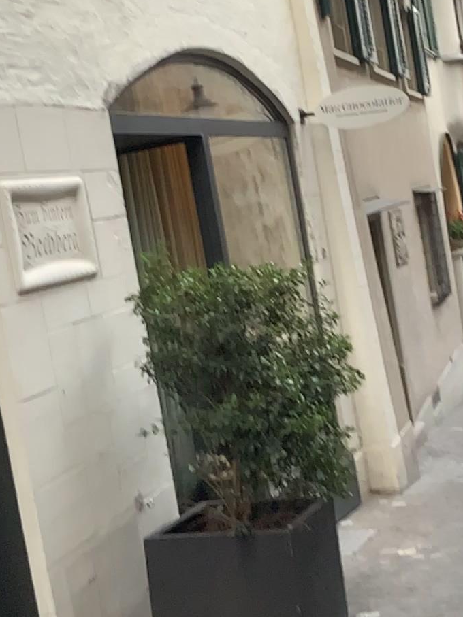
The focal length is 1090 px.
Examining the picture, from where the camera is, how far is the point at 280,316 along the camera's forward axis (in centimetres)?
413

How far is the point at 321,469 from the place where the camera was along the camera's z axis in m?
4.07

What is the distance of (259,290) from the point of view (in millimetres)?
4081

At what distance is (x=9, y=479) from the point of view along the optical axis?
12.3ft

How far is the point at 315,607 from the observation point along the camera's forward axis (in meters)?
4.19

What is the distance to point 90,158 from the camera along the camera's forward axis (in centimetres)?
453

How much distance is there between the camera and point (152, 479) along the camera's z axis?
472cm

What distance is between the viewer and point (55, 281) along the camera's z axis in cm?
417

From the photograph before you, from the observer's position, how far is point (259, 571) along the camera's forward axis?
4.08 metres
